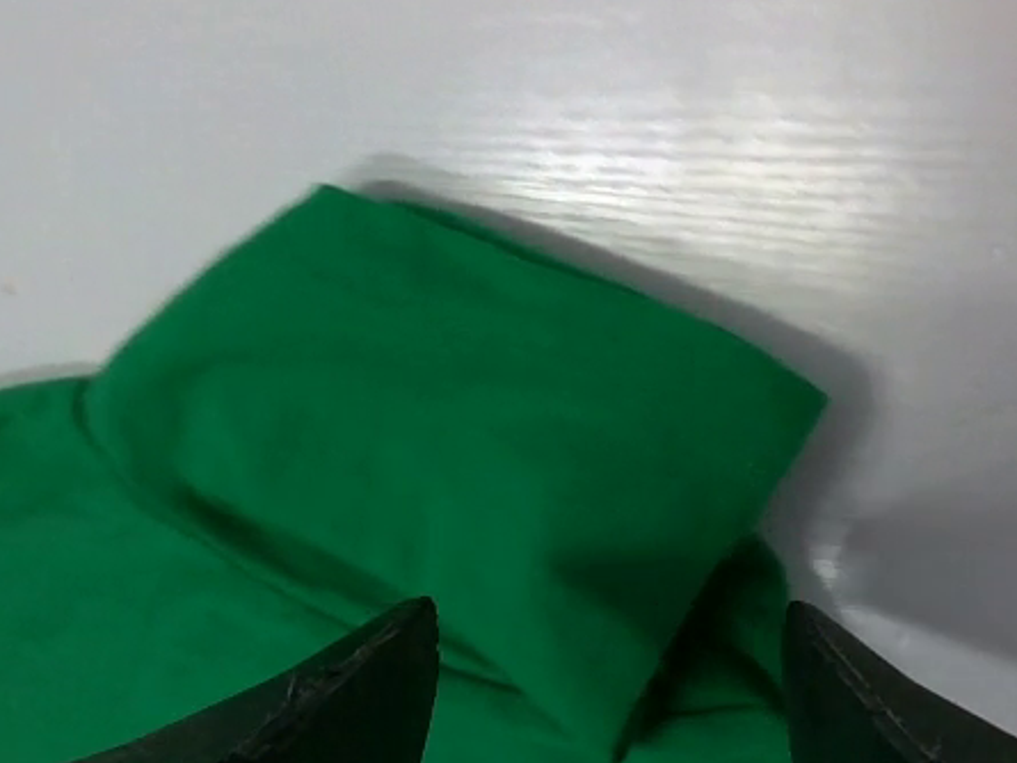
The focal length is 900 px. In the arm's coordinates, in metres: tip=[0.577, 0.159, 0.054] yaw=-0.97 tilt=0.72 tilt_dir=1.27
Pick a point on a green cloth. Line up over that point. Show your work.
Green cloth: at (389, 405)
Spot straight below the gripper: (633, 601)
Error right in the picture ≈ -0.060 m
Error up in the picture ≈ 0.026 m
Picture right, in the arm's axes = (cos(yaw), sin(yaw)) = (cos(-0.97), sin(-0.97)) = (0.565, -0.825)
Picture up, in the arm's axes = (-sin(yaw), cos(yaw)) = (0.825, 0.565)
Move = error right × picture right + error up × picture up = -0.060 × (0.565, -0.825) + 0.026 × (0.825, 0.565) = (-0.012, 0.064) m
Goal = tip + move = (0.577, 0.159) + (-0.012, 0.064) = (0.565, 0.223) m
Length of the move = √((-0.012)² + 0.064²) = 0.065 m
Lined up before moving (within 0.02 m)? 0.065 ≥ 0.02, so no
